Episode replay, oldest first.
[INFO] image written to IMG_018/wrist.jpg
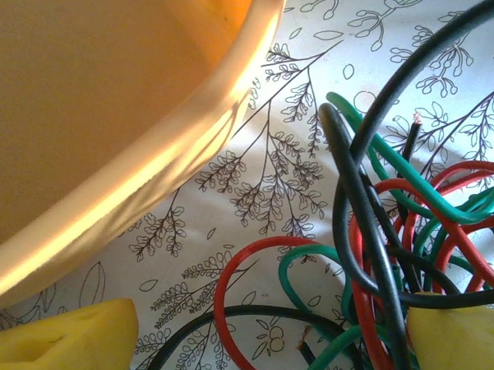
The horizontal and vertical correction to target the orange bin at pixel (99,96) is 2.6 inches left and 2.1 inches up.
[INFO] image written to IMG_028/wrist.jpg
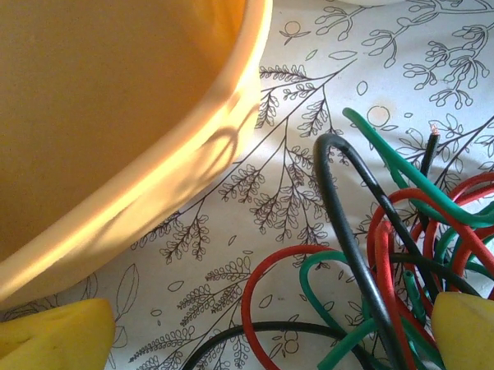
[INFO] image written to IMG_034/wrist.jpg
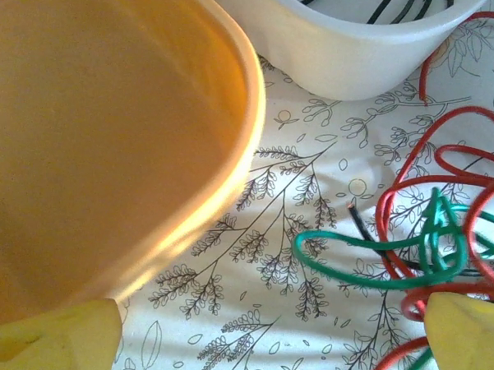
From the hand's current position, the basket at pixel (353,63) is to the right.
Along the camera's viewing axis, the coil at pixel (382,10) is 7.3 inches out.
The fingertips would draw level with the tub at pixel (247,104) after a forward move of 1.4 inches.
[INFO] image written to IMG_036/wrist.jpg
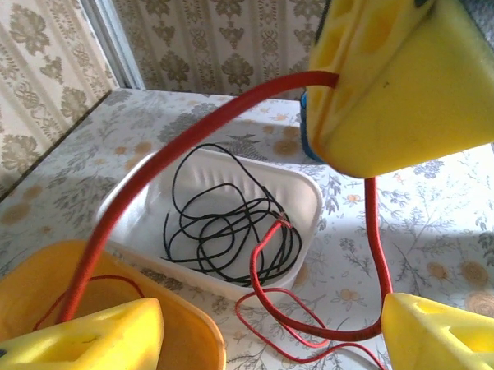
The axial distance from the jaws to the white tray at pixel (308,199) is 10.5 inches.
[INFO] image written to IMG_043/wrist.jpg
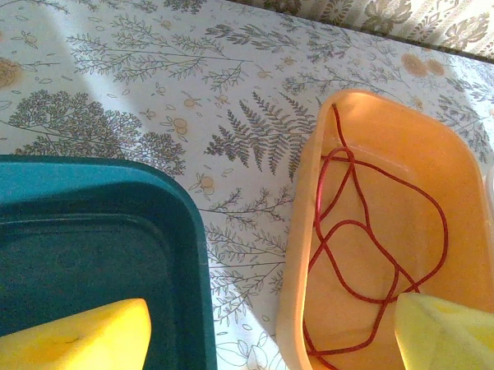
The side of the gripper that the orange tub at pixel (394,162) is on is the right.
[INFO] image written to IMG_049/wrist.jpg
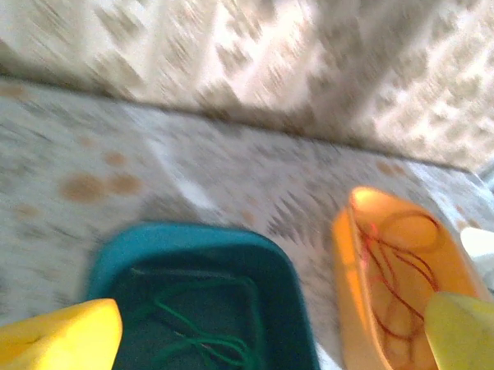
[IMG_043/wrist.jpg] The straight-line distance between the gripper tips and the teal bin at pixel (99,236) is 6.8 inches.
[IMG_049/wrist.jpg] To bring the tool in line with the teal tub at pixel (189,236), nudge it left.
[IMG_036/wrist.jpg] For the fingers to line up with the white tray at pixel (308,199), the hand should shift 1.9 inches right.
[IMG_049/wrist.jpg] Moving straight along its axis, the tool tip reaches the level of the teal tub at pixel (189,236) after 6.1 inches.
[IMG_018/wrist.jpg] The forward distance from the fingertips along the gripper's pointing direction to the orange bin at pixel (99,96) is 2.3 inches.
